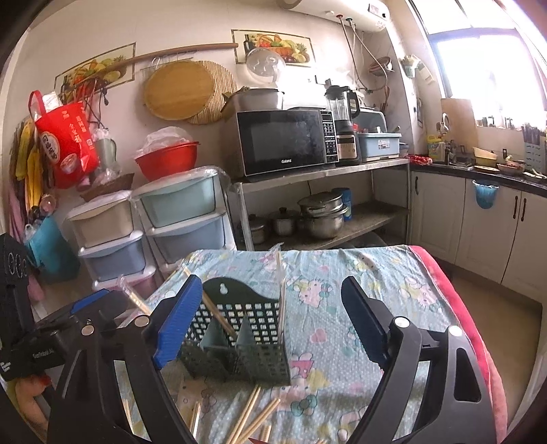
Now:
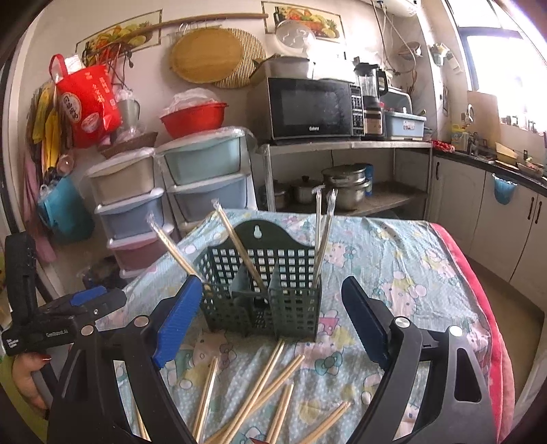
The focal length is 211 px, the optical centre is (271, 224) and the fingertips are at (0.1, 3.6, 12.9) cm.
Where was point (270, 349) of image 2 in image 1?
[247, 393]
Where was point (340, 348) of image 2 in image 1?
[314, 391]
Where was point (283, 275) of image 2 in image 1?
[254, 326]
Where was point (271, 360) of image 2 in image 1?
[248, 404]
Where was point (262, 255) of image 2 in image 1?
[231, 309]
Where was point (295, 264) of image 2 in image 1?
[263, 316]
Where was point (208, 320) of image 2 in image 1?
[188, 368]
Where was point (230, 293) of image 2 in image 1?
[202, 348]
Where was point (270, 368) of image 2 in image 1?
[248, 411]
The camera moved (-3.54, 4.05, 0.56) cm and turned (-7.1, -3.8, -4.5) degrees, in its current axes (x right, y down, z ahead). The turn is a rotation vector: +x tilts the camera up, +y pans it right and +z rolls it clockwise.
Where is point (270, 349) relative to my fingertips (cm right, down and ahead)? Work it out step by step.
Match in image 1: (247, 393)
Lens distortion: too large to triangulate
Depth: about 26.2 cm
Right of the camera: about -0.1 cm
Down from the camera: about 17.7 cm
From the fingertips = (right, down, depth) - fingertips = (-0.1, 17.7, 26.2) - (0.1, 3.6, 12.9) = (-0.2, 14.1, 13.3) cm
Is that point where the fingertips would close? no
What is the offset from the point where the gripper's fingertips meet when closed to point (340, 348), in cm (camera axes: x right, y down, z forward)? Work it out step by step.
Match in image 1: (314, 391)
Lens distortion: too large to triangulate
Depth: about 24.2 cm
Right of the camera: about 9.5 cm
Down from the camera: about 17.2 cm
From the fingertips = (right, down, depth) - fingertips = (9.5, 17.2, 24.2) - (0.1, 3.6, 12.9) = (9.4, 13.6, 11.3) cm
Is that point where the fingertips would close? no
